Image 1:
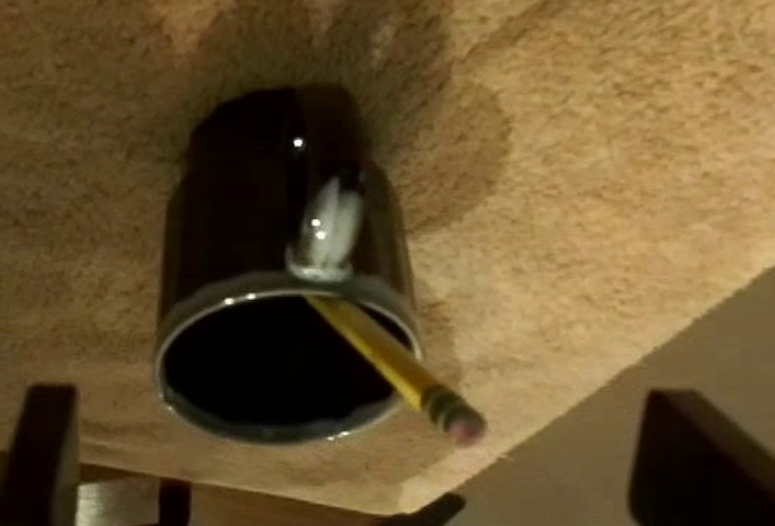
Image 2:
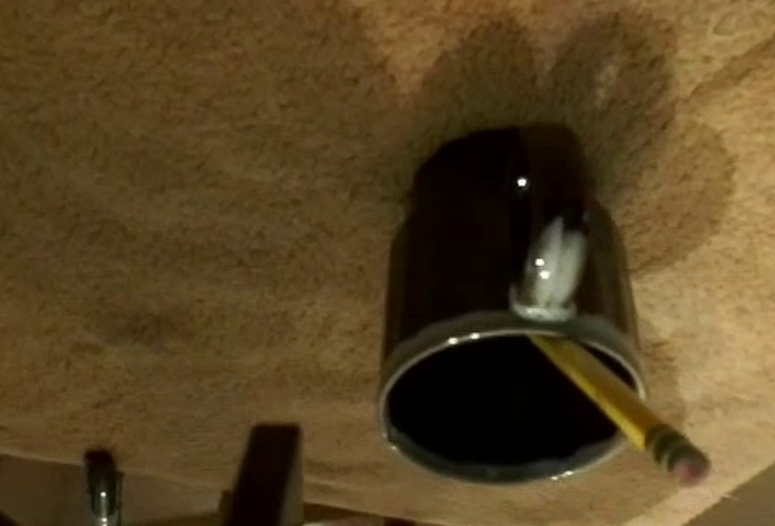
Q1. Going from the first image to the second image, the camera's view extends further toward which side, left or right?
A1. left

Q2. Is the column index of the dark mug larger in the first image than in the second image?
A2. no

